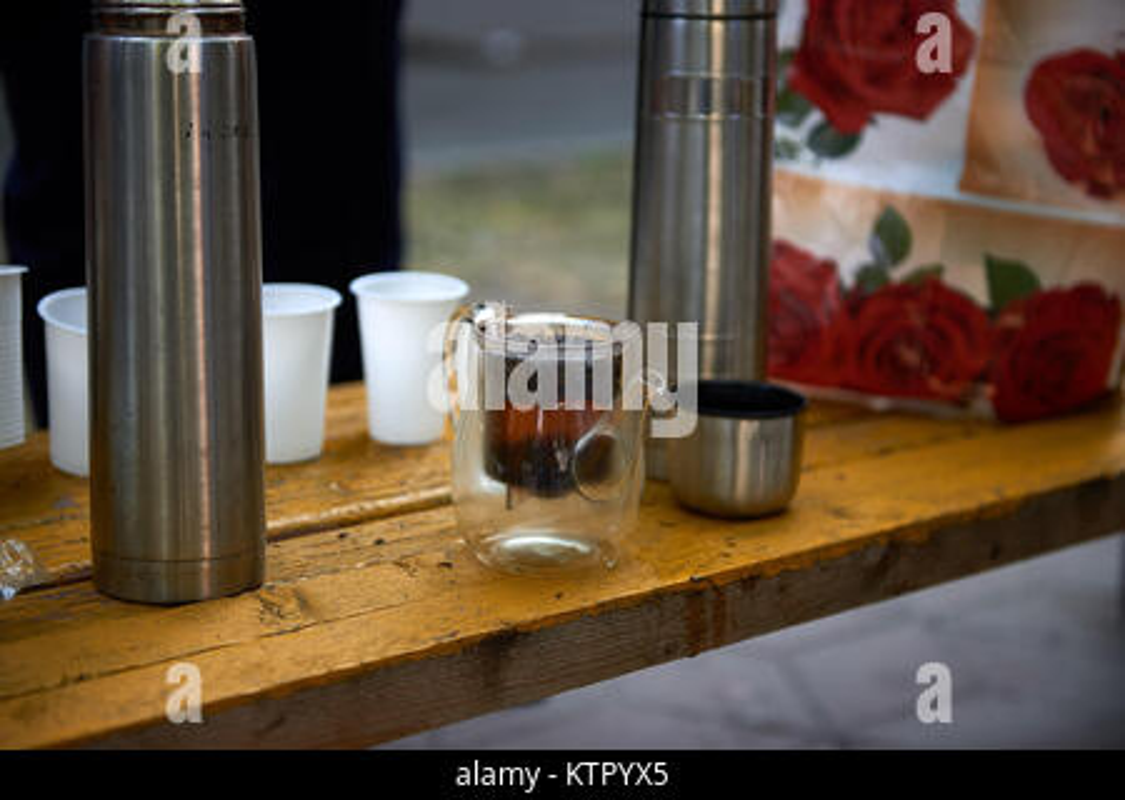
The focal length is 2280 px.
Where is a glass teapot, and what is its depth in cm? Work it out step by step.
Position in the image: (546, 436)
Edges: (536, 313), (556, 571)
Size in the image = √((556 - 536)² + (571 - 313)²) = 259 px
Physical size ≈ 12.4 cm
Distance = focal length × physical size / size in the image = 2280 × 12.4 / 259 = 109.2 cm
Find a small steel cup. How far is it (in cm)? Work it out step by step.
Position in the image: (741, 451)
Edges: (696, 508), (783, 388)
Size in the image = √((783 - 696)² + (508 - 388)²) = 148 px
Physical size ≈ 7.5 cm
Distance = focal length × physical size / size in the image = 2280 × 7.5 / 148 = 115.5 cm
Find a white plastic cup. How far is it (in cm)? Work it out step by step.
Position in the image: (68, 381)
Edges: (66, 291), (71, 473)
Size in the image = √((71 - 66)² + (473 - 291)²) = 182 px
Physical size ≈ 9.3 cm
Distance = focal length × physical size / size in the image = 2280 × 9.3 / 182 = 116.5 cm
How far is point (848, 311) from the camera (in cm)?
136.8
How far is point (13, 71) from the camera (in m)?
1.471
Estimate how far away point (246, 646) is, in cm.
100.0
